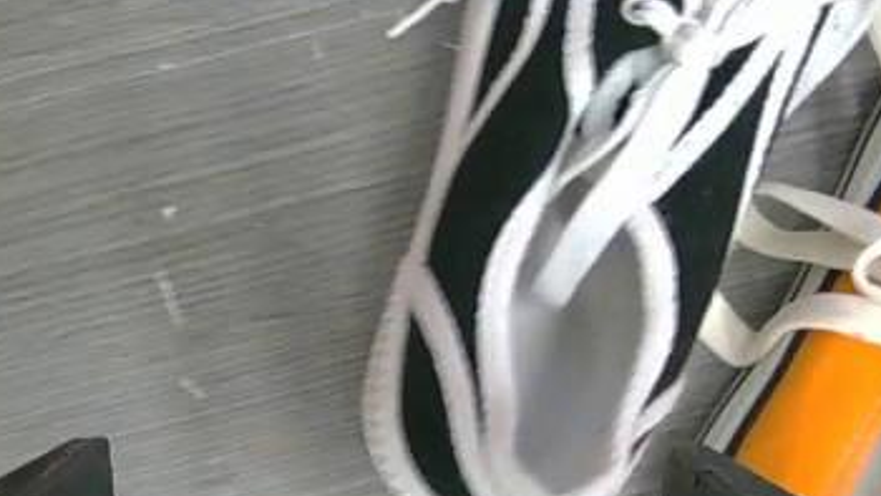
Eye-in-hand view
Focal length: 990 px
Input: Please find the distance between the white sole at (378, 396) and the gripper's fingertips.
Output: 9.4cm.
